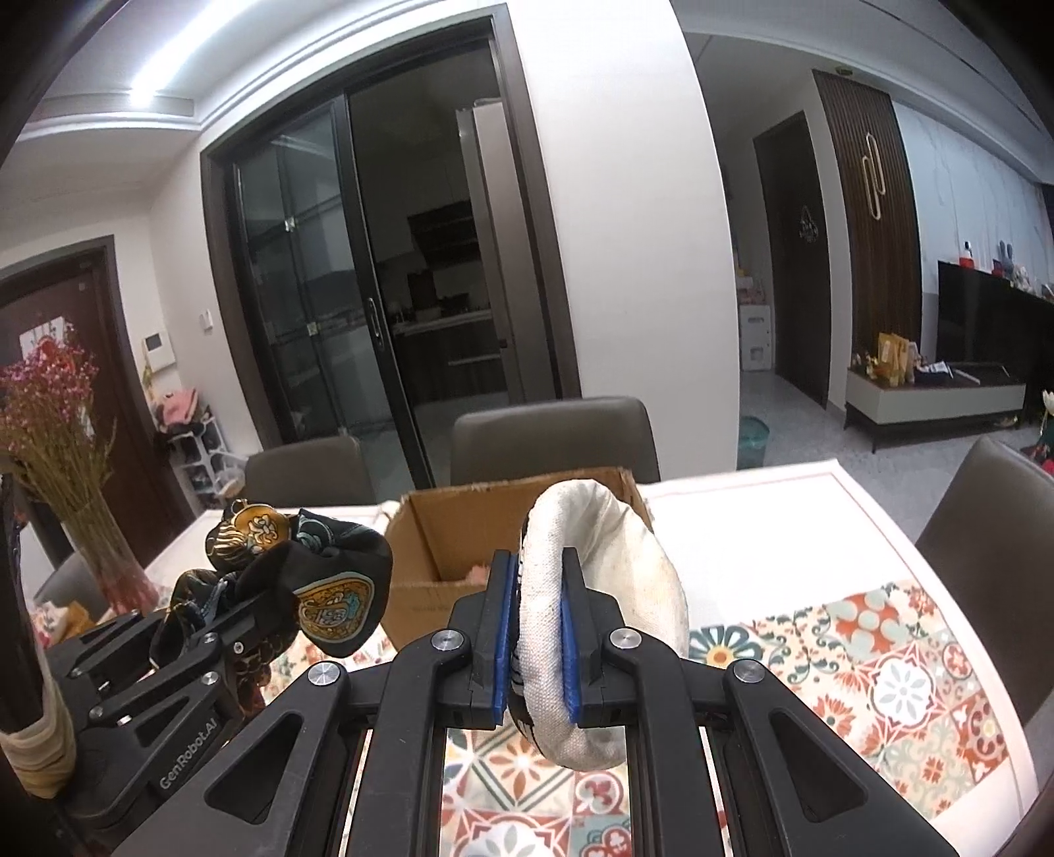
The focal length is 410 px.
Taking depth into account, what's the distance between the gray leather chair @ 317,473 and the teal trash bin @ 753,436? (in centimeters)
About 171.4 centimeters.
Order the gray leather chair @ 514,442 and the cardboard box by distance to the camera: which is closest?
The cardboard box.
